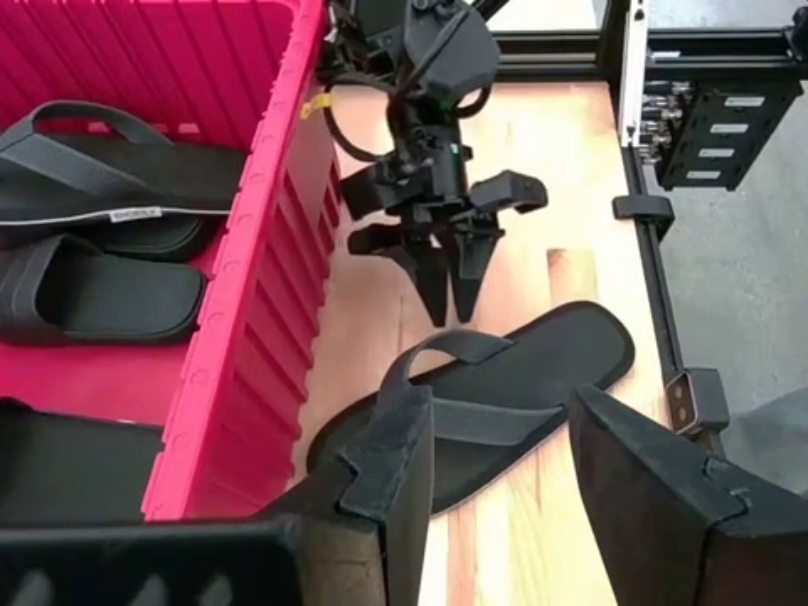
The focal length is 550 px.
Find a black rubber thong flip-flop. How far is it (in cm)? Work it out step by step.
Pixel: (22, 177)
Endpoints: (74, 101), (79, 223)
Apparent span = sqrt((79 - 74)**2 + (223 - 101)**2) = 122 px
True span ~ 11.2 cm
Distance = focal length * true span / apparent span = 550 * 11.2 / 122 = 50.5 cm
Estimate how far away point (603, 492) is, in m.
0.09
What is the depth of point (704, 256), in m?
1.56
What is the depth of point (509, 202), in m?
0.39
